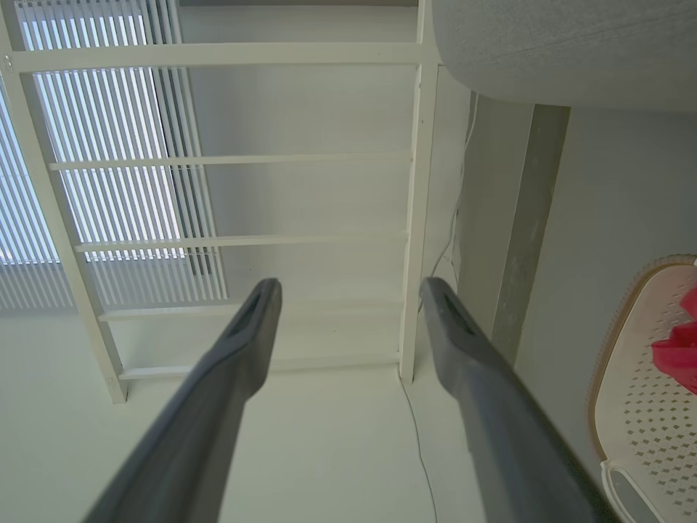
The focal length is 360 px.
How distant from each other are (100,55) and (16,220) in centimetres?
76.3

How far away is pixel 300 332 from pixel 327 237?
1.235 feet

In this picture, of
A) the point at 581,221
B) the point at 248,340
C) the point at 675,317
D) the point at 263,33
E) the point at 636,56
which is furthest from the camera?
the point at 263,33

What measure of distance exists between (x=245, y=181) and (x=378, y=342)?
639 millimetres

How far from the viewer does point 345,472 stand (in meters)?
0.98

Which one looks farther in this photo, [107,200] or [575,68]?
[107,200]

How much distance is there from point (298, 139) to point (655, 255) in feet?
2.78

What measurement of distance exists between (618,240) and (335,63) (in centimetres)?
61.6

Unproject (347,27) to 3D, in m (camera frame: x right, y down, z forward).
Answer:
(-0.002, -0.611, 0.913)

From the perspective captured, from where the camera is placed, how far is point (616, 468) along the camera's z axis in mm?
427

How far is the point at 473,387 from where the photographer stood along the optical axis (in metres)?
0.08

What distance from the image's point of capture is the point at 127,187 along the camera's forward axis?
2.932ft

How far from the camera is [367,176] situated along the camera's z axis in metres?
1.07

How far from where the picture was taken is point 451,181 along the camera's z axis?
1059 millimetres

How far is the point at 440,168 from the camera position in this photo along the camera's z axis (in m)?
1.04

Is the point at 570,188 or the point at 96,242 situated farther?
the point at 96,242

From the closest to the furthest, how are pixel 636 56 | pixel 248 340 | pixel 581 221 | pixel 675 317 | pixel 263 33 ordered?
pixel 248 340
pixel 636 56
pixel 675 317
pixel 581 221
pixel 263 33

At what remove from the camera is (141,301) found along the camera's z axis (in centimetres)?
106.5

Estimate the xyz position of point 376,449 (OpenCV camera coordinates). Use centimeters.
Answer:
(8.0, 53.7, 100.4)

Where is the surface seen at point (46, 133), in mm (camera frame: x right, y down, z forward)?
(-670, -285, 744)

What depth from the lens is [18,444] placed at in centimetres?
97.5

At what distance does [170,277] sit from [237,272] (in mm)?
196

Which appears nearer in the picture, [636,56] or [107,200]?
[636,56]
